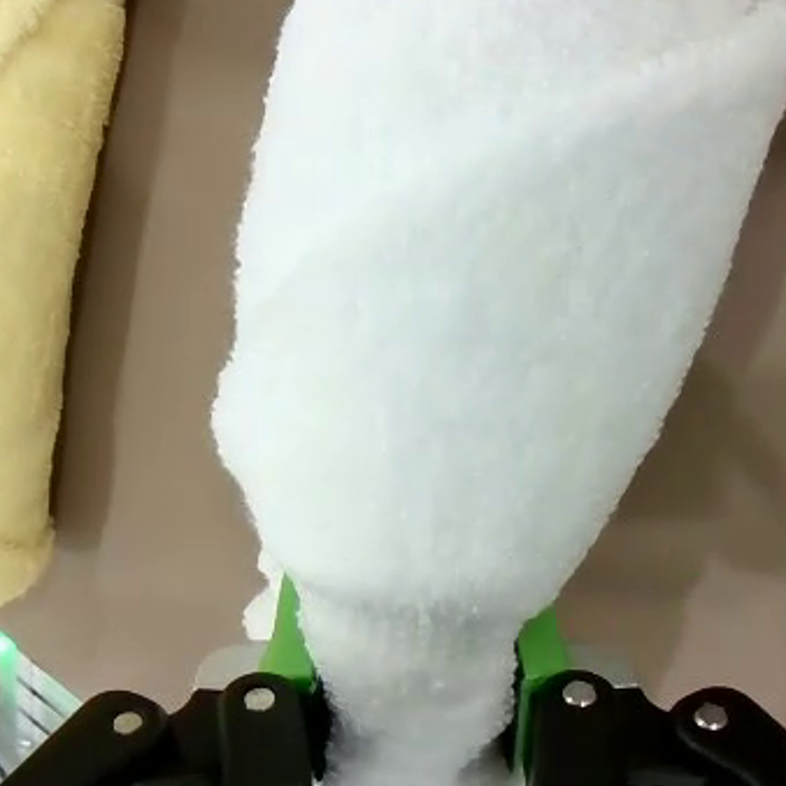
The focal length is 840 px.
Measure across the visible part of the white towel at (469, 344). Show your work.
Physical span: about 6.7 cm
Endpoints: (234, 280), (672, 399)
Apparent span = sqrt((672 - 234)^2 + (399 - 280)^2) = 454 px
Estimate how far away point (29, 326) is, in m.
0.216
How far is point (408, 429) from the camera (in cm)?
11.0
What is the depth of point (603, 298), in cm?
10.8
